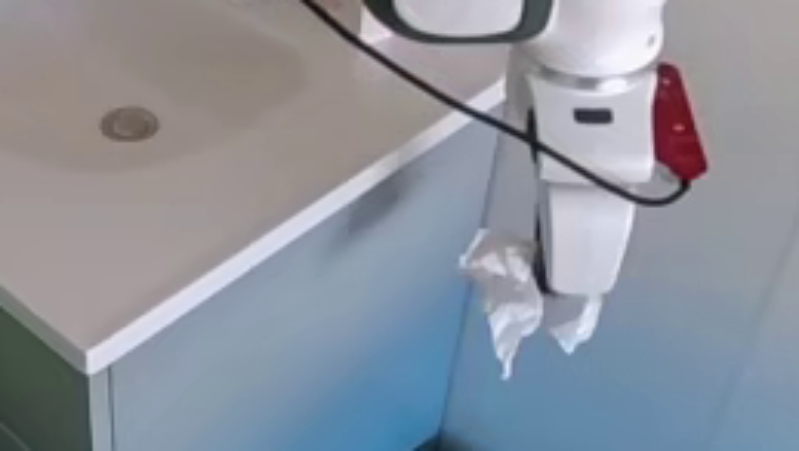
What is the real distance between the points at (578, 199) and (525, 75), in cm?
7.8
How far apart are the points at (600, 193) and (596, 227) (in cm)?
1.9
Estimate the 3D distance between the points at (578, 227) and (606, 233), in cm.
1.6
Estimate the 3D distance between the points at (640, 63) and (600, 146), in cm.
5.5
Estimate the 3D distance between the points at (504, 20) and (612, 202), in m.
0.123
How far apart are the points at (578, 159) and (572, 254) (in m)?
0.061
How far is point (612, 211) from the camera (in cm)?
67.5
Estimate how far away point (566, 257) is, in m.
0.693
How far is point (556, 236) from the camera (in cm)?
68.6
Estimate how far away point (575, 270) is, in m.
0.697
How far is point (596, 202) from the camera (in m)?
0.676
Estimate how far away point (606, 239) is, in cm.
68.2
